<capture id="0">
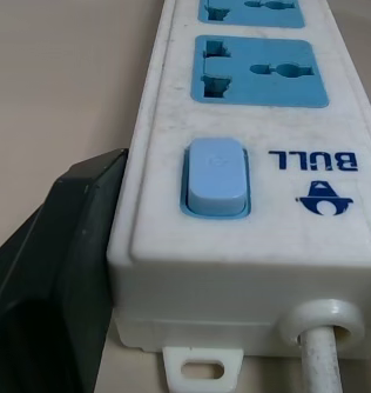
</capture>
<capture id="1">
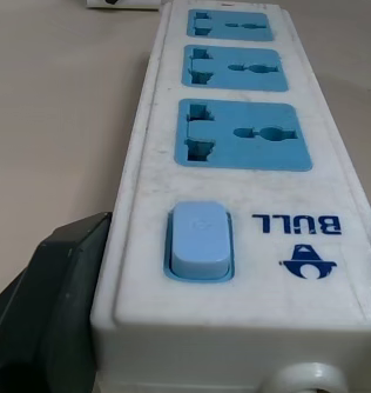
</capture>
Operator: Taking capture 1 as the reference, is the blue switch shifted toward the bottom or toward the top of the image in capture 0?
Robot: toward the top
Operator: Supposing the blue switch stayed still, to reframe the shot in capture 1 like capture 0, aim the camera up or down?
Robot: down
